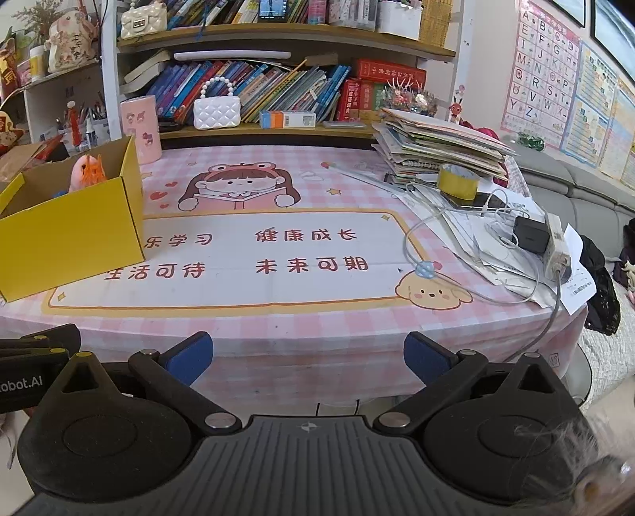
Need depth of the spot at x=433, y=50 from the camera. I need it in mm. Leave out the unit. 602
If I'm looking through this camera, how far away is the spot at x=456, y=47 in mm? Leave out the unit. 578
Is it the spot at x=153, y=284 or the spot at x=538, y=173 that's closer to the camera? spot at x=153, y=284
The spot at x=452, y=177: less than 300 millimeters from camera? Return a boolean. false
how far away is the spot at x=245, y=79 from the camera in this shot
I need it in mm. Leave out the unit. 679
How far is the spot at x=129, y=56 from me, looking through this camera in mm? Leave out the unit. 577
